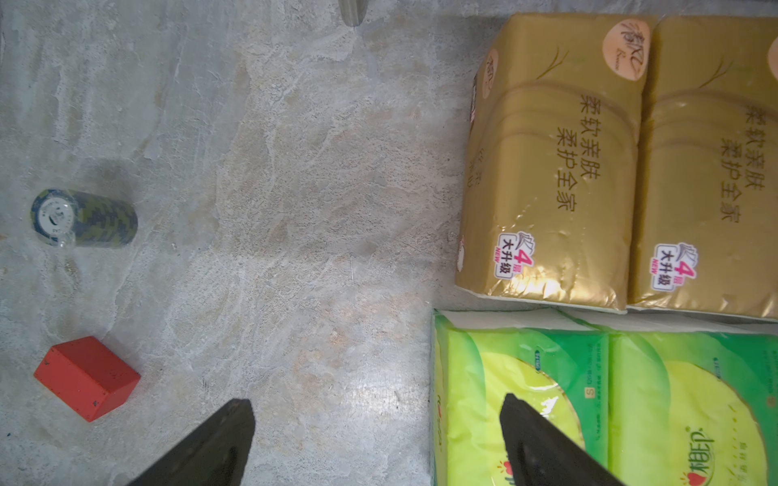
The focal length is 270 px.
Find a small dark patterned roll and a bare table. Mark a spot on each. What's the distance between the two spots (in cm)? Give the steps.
Small dark patterned roll: at (84, 216), depth: about 19.4 cm
Bare table: at (294, 210), depth: about 22.7 cm
Difference in the image plane: about 14.0 cm
Depth difference = 22.7 - 19.4 = 3.3 cm
Total distance = sqrt(difference in the image plane^2 + depth difference^2) = sqrt(14.0^2 + 3.3^2) = 14.4 cm
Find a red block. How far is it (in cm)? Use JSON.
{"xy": [86, 376], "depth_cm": 20.7}
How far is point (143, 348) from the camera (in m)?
0.233
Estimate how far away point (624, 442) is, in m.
0.154
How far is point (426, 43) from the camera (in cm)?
22.2
